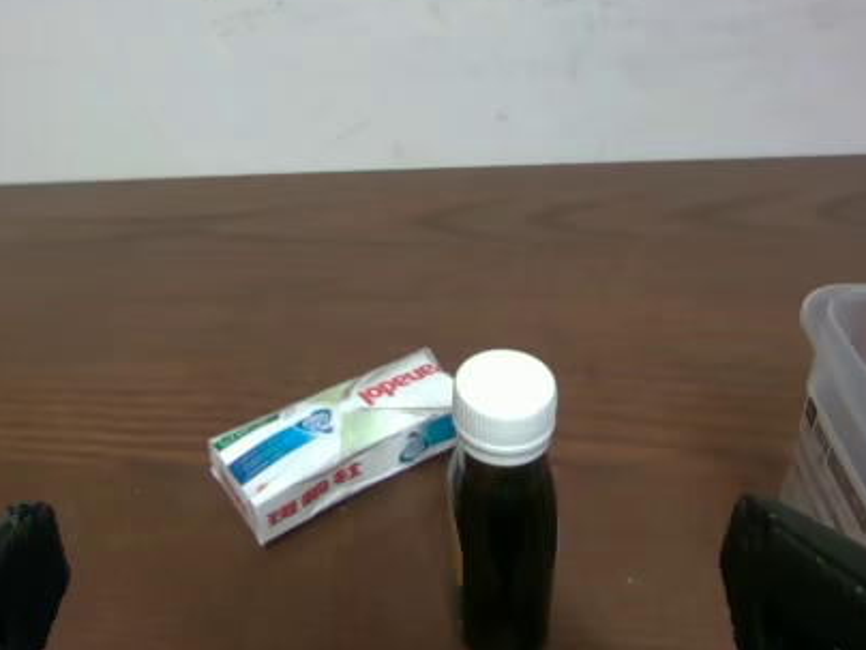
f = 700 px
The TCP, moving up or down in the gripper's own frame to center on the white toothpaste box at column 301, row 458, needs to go 0.118 meters down.
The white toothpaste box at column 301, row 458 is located 0.198 meters from the end effector's fingertips.
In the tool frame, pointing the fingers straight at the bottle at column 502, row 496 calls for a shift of 0.037 meters right and 0.070 meters down.
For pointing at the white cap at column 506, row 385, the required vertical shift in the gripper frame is down.
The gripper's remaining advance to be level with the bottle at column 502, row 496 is 0.082 meters.
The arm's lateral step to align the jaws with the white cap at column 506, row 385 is 0.037 meters right.
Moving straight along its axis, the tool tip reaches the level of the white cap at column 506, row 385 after 0.094 meters.
